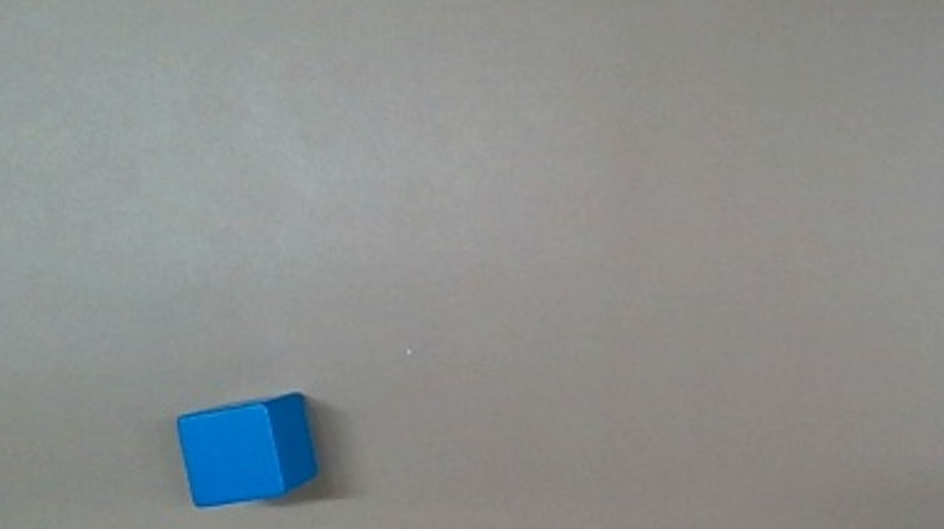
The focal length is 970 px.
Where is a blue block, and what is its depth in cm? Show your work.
Location: (245, 452)
Edge pixels: (186, 464), (311, 440)
Apparent size = √((311 - 186)² + (464 - 440)²) = 127 px
Physical size ≈ 6.5 cm
Depth = focal length · physical size / apparent size = 970 · 6.5 / 127 = 49.6 cm
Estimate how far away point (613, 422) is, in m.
0.530
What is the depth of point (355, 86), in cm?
51.9
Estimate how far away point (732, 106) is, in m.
0.510
